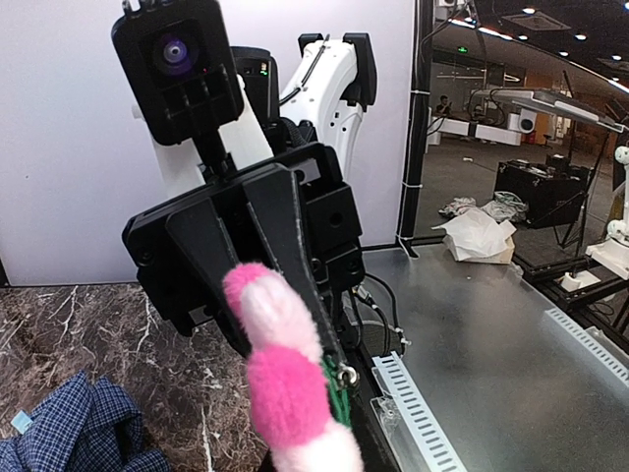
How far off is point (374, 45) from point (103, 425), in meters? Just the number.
0.74
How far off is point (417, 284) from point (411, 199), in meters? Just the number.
0.20
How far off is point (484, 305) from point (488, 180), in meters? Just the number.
4.24
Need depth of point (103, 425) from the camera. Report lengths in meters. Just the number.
0.27
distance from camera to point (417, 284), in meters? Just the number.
0.63
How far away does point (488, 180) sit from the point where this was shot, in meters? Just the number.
4.14
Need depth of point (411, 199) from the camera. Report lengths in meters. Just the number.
0.73
